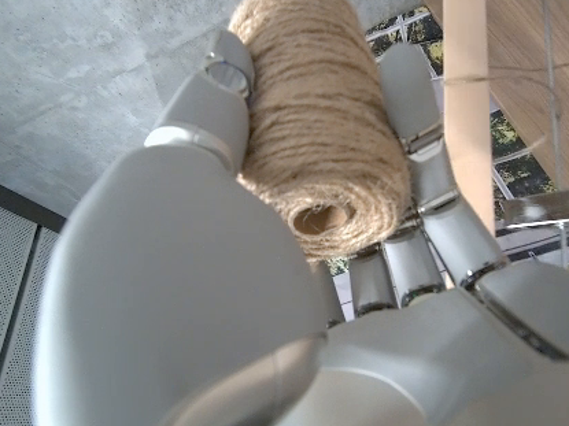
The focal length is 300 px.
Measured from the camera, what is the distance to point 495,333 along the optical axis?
0.054 metres

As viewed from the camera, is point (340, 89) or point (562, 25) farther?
point (562, 25)

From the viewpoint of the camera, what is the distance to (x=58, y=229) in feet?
4.572

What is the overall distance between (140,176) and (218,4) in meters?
0.986

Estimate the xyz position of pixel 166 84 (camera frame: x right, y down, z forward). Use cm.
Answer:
(-36.4, -37.0, 104.0)

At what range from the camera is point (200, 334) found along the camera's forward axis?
47 millimetres

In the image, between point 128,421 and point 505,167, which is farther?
point 505,167

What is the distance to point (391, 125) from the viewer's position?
0.331 ft

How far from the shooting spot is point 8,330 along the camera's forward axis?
109.6 cm

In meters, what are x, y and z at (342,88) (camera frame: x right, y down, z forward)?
(0.019, -0.036, 0.098)

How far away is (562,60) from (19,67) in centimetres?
127.3

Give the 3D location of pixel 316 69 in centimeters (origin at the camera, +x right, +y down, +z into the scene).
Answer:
(1.1, -4.2, 10.0)

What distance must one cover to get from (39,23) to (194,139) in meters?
1.096

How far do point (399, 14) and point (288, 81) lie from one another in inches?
39.55

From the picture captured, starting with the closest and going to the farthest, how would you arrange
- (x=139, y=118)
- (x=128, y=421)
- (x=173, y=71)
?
(x=128, y=421) < (x=173, y=71) < (x=139, y=118)

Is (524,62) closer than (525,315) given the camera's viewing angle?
No

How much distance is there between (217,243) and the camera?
55 mm

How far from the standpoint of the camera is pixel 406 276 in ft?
0.379

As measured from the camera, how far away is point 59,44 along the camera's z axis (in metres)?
0.929

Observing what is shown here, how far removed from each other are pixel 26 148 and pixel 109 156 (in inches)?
9.28

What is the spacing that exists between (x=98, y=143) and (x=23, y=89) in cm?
22.3

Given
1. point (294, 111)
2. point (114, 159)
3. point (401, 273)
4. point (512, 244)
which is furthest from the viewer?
point (114, 159)

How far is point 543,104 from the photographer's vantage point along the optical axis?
48.9cm
